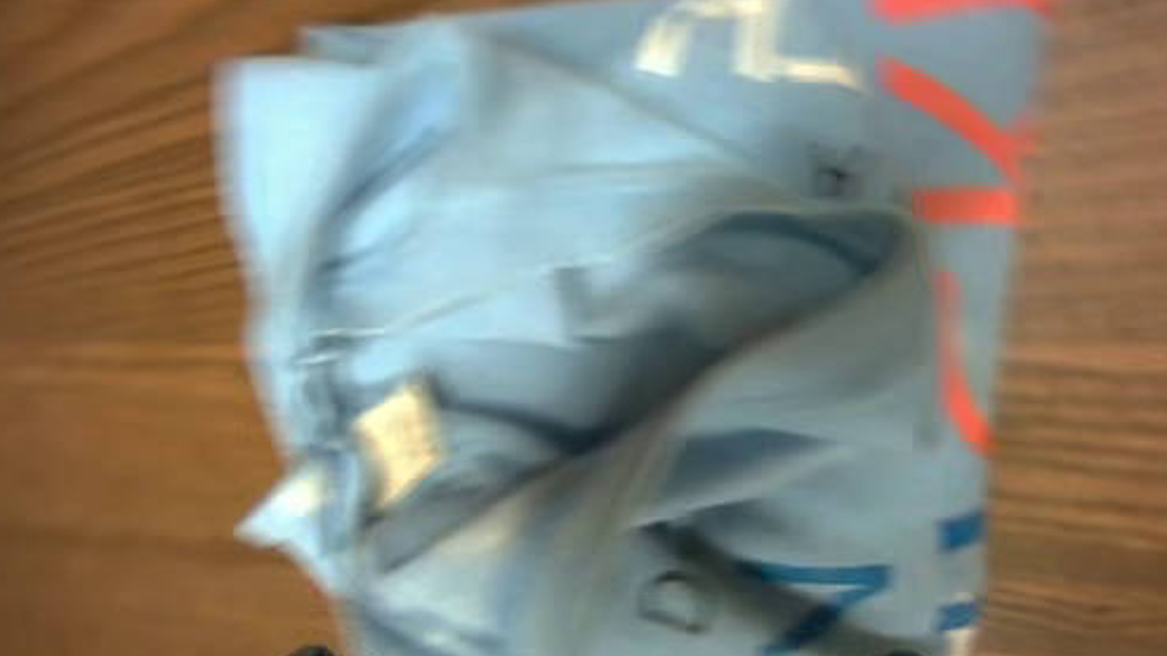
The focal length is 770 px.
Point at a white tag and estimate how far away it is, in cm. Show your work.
Location: (399, 423)
Opposite edges: (388, 398), (414, 486)
Size in the image = √((414 - 388)² + (486 - 398)²) = 92 px
True size ≈ 2.4 cm
Distance = focal length · true size / size in the image = 770 · 2.4 / 92 = 20.1 cm
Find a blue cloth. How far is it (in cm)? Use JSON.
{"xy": [576, 227], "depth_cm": 18.0}
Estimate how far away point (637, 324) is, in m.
0.183
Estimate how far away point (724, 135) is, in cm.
17.5
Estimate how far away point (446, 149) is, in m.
0.182
